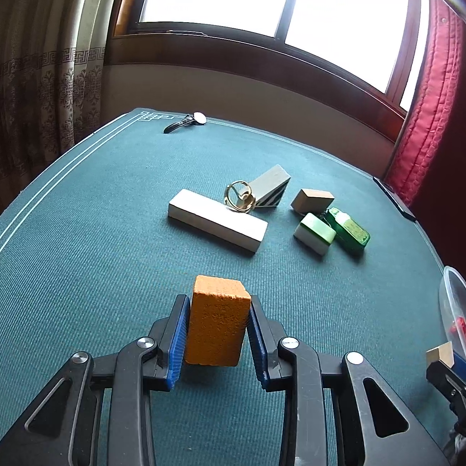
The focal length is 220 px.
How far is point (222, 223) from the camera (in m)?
0.192
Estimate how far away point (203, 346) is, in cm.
10.5
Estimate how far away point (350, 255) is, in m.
0.225
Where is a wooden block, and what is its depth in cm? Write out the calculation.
Pixel: (202, 212)
Edges: (171, 200), (263, 238)
Size in the image = sqrt((263 - 171)^2 + (238 - 200)^2) = 100 px
True size ≈ 9.0 cm
Distance from the camera = focal length * true size / size in the image = 220 * 9.0 / 100 = 19.8 cm
